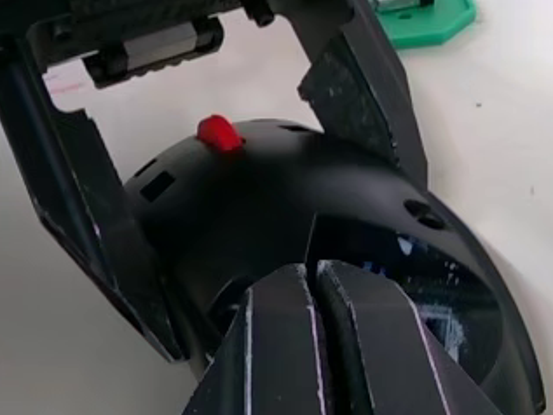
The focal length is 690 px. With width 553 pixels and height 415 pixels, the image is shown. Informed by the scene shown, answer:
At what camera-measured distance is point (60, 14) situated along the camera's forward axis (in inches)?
5.39

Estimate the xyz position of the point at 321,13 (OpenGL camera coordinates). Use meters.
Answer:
(0.011, 0.046, -0.165)

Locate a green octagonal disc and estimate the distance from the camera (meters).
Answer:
(421,16), 0.231 meters

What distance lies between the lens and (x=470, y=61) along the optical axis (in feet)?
0.716

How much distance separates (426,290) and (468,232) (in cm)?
2.7

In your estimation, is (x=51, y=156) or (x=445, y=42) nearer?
(x=51, y=156)

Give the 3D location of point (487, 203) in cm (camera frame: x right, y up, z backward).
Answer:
(5.1, 0.1, -17.0)

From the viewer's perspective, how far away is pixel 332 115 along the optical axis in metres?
0.166

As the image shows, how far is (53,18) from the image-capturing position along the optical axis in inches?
5.35

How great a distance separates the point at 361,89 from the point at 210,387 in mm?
104

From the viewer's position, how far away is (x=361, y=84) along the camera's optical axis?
15.7 centimetres

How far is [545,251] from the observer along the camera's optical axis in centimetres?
15.9

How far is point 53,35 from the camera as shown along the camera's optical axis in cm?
14.1

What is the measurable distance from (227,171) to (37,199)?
1.48 inches

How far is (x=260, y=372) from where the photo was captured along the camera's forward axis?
0.215ft

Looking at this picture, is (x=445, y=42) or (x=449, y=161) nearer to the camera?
(x=449, y=161)

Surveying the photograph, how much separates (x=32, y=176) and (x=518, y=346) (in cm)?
9.9

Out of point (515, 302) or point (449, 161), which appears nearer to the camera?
point (515, 302)
